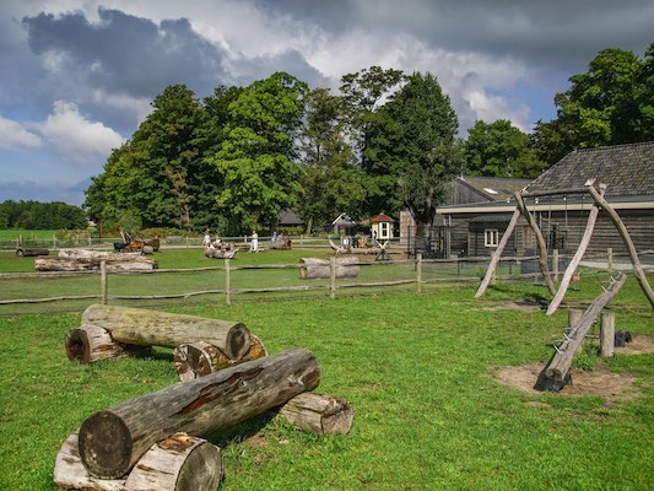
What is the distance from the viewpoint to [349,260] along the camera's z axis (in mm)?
22310

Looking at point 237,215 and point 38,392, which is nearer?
point 38,392

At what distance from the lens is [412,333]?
11456 mm

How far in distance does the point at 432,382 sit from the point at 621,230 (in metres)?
9.02

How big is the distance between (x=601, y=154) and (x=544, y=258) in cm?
2093

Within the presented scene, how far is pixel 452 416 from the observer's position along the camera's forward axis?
21.4ft

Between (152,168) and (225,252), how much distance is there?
26738 mm

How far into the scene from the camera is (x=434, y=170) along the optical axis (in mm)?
52749

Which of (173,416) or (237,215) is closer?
(173,416)

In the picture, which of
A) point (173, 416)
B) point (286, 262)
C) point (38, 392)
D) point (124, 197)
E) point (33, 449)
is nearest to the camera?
point (173, 416)

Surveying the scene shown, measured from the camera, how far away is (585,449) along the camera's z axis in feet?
18.4

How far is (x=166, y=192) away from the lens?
5733 centimetres

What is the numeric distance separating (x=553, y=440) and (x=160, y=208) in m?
54.1

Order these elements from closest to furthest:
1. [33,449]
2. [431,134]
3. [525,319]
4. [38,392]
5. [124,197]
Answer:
[33,449] < [38,392] < [525,319] < [431,134] < [124,197]

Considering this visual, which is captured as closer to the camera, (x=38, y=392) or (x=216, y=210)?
(x=38, y=392)

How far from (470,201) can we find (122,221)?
33.3 metres

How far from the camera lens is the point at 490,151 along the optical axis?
64.9 meters

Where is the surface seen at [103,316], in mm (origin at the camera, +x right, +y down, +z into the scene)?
(-3524, 1113, 8988)

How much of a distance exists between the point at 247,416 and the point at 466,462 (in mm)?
2106

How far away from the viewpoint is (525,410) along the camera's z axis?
677 cm

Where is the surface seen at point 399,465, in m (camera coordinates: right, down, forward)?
(0.67, 2.03, 5.25)

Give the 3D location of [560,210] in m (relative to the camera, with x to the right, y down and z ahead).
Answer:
(12.57, -1.89, 30.65)

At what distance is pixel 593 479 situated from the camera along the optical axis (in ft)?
16.3
